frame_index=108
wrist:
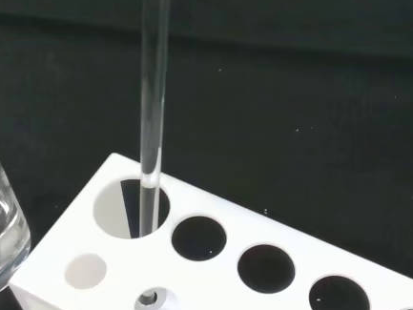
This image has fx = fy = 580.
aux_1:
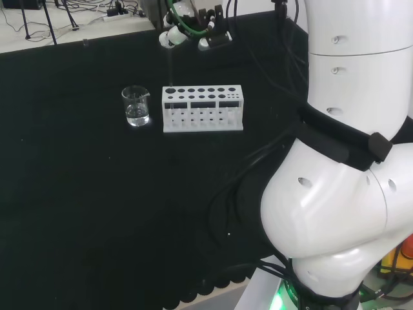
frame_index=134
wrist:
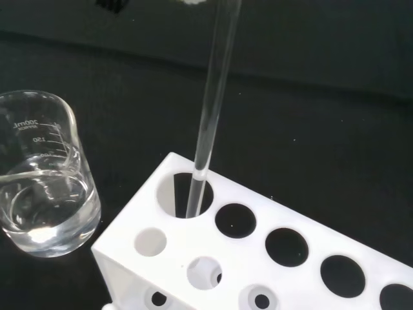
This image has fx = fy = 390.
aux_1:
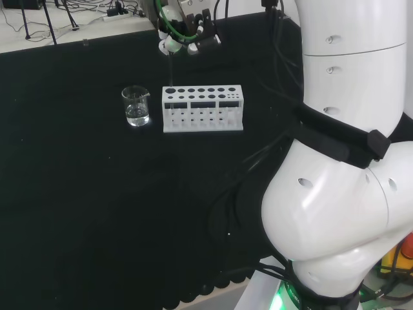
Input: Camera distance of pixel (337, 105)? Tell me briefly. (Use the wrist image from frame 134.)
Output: Pixel (337, 105) sits 385 millimetres from the camera.
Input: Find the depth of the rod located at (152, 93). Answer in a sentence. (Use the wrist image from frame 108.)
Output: Along the camera's viewing axis, the rod located at (152, 93) is 200 millimetres out.
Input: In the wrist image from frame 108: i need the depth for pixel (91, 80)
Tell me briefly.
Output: Pixel (91, 80) lies at roughly 404 millimetres from the camera.
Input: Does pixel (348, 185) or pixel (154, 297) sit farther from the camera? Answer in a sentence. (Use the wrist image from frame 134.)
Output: Between pixel (348, 185) and pixel (154, 297), the more distant from the lens is pixel (348, 185).
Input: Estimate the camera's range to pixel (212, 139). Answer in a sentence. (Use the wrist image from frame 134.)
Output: Relative to the camera, pixel (212, 139) sits at a depth of 192 millimetres.
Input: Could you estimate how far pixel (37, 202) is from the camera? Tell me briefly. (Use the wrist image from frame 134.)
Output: Pixel (37, 202) has a depth from the camera of 263 millimetres.
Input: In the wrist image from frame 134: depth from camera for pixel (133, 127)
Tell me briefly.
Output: The depth at pixel (133, 127) is 355 millimetres.
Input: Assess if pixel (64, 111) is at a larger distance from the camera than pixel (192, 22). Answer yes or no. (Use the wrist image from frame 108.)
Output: no
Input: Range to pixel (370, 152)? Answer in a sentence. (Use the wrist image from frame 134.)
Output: Relative to the camera, pixel (370, 152) sits at a depth of 350 millimetres.
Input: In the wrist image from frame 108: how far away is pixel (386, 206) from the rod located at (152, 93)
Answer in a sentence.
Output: The 3D distance between the rod located at (152, 93) and pixel (386, 206) comes to 194 millimetres.
